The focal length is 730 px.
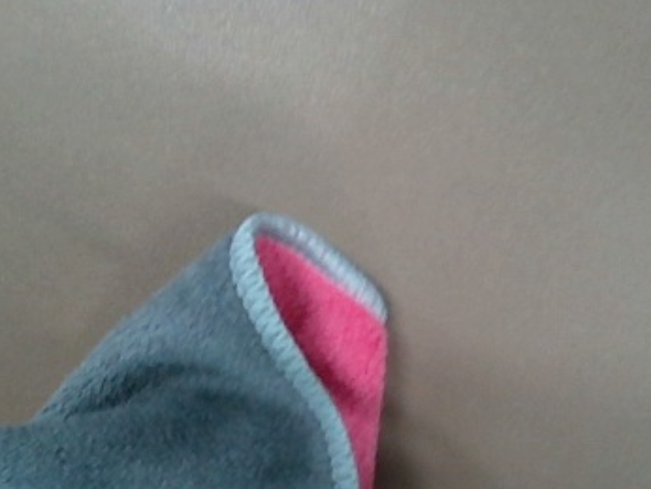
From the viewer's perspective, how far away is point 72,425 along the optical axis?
170 mm

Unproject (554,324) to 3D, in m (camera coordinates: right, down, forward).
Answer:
(0.051, 0.018, 0.165)

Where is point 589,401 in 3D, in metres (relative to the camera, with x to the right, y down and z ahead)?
(0.059, 0.036, 0.165)

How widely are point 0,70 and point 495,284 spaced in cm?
13.4

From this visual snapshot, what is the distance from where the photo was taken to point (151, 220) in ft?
0.59

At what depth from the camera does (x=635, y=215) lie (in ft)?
0.53

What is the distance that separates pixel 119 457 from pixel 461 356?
85mm

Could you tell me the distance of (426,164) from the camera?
168mm

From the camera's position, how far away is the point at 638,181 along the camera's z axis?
16.0 cm

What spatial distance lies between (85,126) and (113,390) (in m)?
0.07

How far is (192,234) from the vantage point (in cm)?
17.9

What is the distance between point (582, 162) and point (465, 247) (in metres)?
0.03

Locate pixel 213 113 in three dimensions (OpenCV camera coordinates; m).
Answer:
(-0.027, -0.031, 0.176)

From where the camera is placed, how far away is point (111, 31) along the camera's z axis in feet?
0.59

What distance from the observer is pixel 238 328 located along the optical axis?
0.16 m

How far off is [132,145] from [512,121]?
9.0 centimetres

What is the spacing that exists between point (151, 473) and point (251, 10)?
11.1 centimetres

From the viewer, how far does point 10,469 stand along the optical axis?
0.17 m
